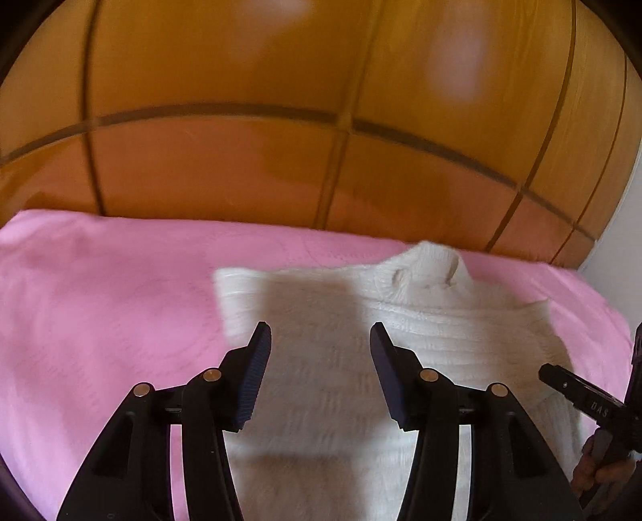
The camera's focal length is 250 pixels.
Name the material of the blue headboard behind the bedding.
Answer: It looks like wood, but it's orange-brown, not blue.
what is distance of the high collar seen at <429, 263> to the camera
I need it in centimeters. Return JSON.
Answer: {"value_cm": 29.2}
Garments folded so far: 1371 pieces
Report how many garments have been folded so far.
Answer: So far, 1371 pieces have been folded.
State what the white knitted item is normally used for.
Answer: It is normally worn on the body to keep warm.
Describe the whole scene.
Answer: A white knitted garment lies on a pink bed in front of a curved, glossy wooden headboard with dark grid lines. Black gripper jaws reach in from the bottom of the view, and a hand holding a black tool is partly visible at the right edge.
